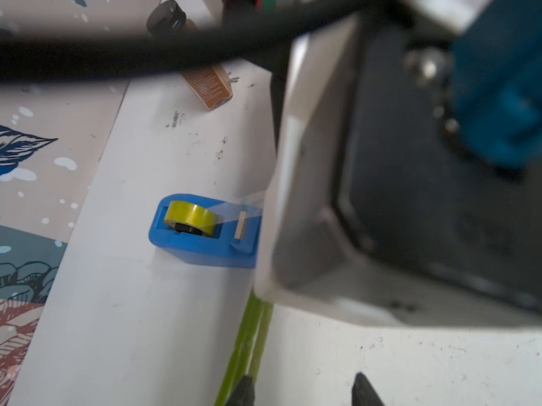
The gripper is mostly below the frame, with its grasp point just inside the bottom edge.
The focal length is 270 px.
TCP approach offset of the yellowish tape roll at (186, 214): 16.0 cm
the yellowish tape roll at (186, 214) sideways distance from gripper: 10.2 cm left
